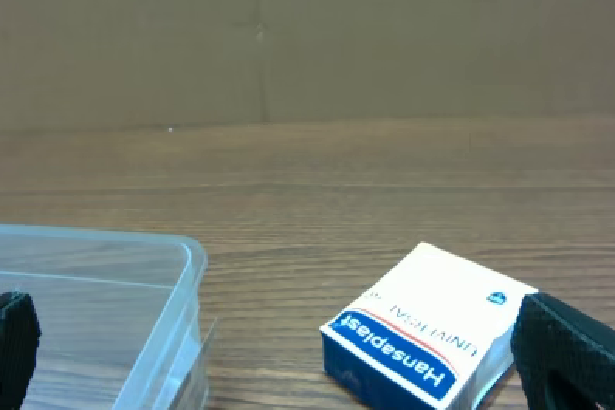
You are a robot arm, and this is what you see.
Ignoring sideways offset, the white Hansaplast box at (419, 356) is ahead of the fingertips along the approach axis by 12 cm.
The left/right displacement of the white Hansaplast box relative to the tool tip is 8 cm right.
